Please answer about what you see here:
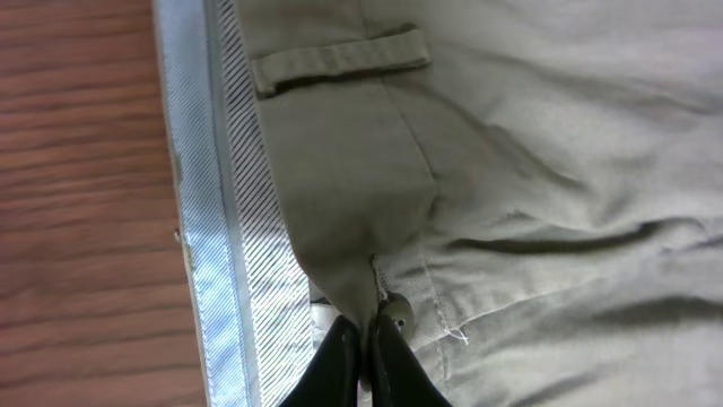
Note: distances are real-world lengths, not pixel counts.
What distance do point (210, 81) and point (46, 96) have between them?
0.05m

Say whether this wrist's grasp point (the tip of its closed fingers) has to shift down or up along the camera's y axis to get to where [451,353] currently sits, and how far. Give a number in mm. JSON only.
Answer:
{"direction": "down", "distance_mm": 25}

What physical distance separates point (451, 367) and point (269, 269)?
0.08m

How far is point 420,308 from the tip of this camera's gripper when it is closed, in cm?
5.0

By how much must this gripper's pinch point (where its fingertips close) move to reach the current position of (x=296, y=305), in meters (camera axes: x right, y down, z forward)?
(-0.023, 0.002, 0.034)

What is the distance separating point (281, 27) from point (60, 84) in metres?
0.07

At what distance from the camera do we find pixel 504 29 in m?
0.13

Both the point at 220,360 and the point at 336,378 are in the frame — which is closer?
the point at 336,378

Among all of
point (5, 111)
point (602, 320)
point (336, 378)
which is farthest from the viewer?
point (602, 320)

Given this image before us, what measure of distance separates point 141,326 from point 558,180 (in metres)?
0.17

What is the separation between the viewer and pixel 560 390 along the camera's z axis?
0.15m

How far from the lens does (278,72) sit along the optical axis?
122 millimetres

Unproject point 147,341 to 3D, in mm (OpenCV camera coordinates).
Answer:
(-79, 50, 133)

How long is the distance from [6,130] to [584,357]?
0.750 feet

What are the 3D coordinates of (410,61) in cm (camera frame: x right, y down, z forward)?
(1.6, -5.0, 13.0)

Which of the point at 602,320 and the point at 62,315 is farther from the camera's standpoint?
the point at 602,320

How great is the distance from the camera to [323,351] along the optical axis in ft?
0.24

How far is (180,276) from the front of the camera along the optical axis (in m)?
0.13

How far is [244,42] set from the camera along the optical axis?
11.8cm

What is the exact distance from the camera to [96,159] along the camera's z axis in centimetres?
12.1

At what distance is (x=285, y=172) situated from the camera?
12.5 centimetres

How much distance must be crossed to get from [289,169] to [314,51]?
0.133ft

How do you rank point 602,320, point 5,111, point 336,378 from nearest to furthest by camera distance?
1. point 336,378
2. point 5,111
3. point 602,320

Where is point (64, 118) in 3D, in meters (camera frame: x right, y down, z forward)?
(-0.097, -0.028, 0.117)

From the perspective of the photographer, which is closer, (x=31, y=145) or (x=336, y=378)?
(x=336, y=378)

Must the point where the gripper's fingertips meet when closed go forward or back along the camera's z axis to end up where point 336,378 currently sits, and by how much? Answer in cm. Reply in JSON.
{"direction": "back", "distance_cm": 3.3}

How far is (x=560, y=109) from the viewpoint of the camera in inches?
5.48
